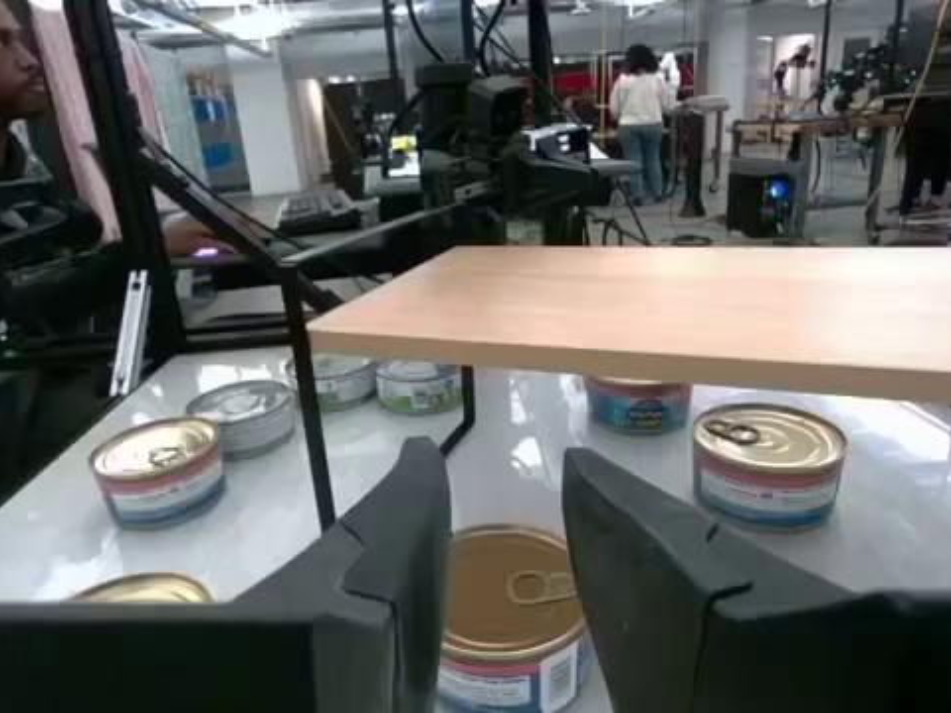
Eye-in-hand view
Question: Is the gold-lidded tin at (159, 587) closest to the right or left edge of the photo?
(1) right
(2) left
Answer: 2

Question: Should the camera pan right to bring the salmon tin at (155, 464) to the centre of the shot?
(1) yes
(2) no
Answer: 2

